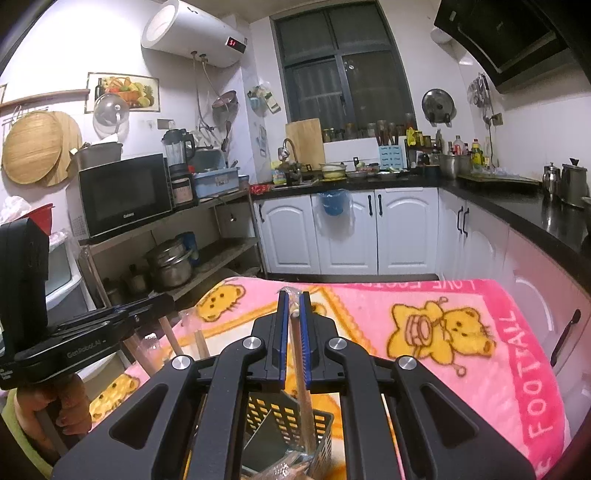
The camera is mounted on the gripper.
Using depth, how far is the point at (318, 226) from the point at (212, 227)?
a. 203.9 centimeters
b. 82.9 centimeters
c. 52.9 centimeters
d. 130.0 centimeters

b

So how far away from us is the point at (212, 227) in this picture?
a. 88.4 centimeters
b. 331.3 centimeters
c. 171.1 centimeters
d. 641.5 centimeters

c

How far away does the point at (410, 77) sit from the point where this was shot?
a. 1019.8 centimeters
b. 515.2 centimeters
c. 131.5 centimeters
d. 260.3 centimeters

c

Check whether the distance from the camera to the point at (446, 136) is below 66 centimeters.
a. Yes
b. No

b

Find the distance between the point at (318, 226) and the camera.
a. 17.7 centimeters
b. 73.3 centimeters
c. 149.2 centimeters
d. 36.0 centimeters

c

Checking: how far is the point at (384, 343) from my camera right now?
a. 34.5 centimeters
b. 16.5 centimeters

a

